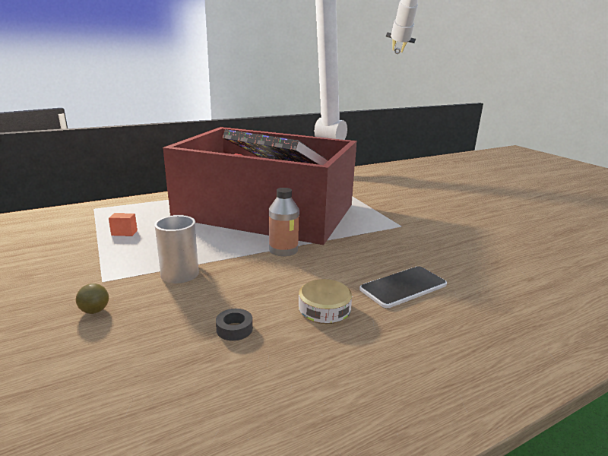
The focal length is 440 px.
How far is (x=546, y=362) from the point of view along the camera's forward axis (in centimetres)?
61.3

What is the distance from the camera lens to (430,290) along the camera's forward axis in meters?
0.768

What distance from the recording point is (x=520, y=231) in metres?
1.031

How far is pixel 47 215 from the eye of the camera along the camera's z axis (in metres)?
1.037

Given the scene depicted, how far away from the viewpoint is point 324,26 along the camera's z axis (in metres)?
1.153

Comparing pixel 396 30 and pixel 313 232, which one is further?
pixel 396 30

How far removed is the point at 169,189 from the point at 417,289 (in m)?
0.595

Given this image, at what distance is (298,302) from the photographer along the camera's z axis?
0.732m

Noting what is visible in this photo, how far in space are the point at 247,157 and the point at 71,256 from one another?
0.396m

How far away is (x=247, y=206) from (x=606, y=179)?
122.6 centimetres

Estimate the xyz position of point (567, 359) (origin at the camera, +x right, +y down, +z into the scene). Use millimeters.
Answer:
(373, 186, 620)

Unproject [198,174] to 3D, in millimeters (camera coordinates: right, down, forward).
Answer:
(-232, -118, 967)

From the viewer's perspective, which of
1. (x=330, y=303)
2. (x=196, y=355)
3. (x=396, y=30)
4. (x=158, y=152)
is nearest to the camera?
(x=196, y=355)

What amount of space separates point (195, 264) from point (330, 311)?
27.2 cm

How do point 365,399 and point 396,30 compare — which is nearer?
point 365,399

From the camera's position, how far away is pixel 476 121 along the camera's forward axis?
79.72 inches

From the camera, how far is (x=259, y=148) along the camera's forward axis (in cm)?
102.4
